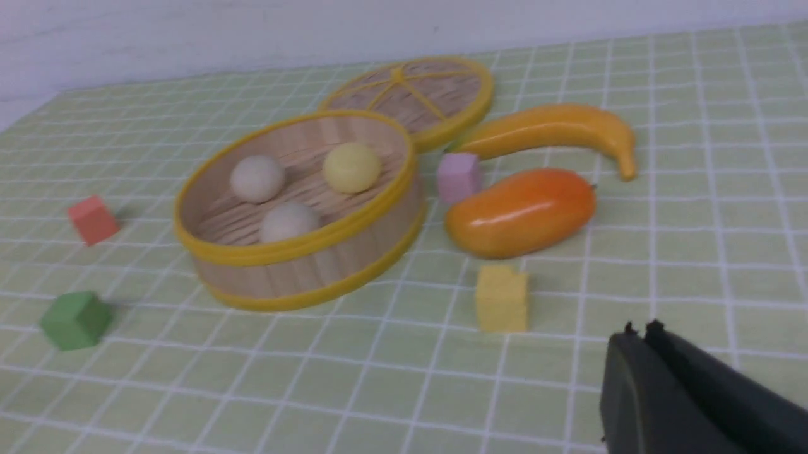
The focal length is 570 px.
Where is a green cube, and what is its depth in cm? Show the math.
Location: (74, 322)
Edges: (55, 300), (98, 342)
Size in pixels = √((98 − 55)² + (342 − 300)²) = 60 px
Actual size ≈ 5.4 cm
Depth = focal length × actual size / size in pixels = 570 × 5.4 / 60 = 51.3 cm
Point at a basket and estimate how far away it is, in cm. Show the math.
Location: (293, 273)
Edges: (192, 260), (416, 161)
Size in pixels = √((416 − 192)² + (260 − 161)²) = 245 px
Actual size ≈ 20.7 cm
Depth = focal length × actual size / size in pixels = 570 × 20.7 / 245 = 48.2 cm
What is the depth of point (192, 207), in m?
0.53
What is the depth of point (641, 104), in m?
0.62
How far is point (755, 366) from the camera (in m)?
0.36
